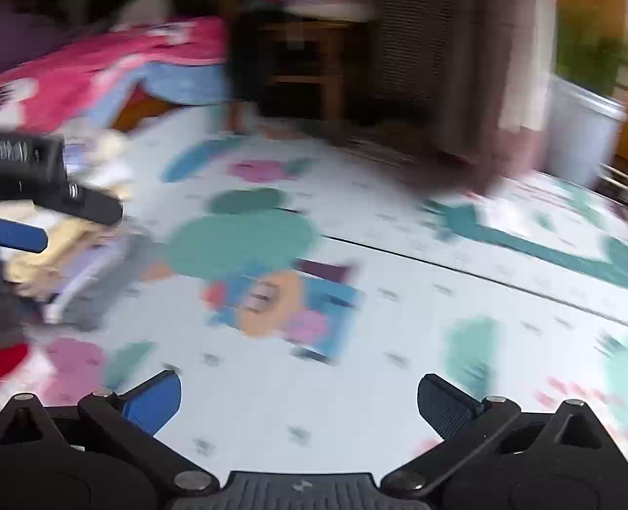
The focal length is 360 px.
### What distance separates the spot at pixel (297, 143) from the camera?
Its depth is about 1.180 m.

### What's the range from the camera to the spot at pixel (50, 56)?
It's about 0.726 m away.

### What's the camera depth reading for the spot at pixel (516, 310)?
It's 0.625 m away.

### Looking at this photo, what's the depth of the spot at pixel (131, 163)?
0.885 m, roughly.

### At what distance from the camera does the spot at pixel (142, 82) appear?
Somewhere near 0.827 m.

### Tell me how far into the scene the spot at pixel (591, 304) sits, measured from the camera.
Looks like 0.629 m.

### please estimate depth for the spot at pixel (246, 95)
Close to 1.163 m.

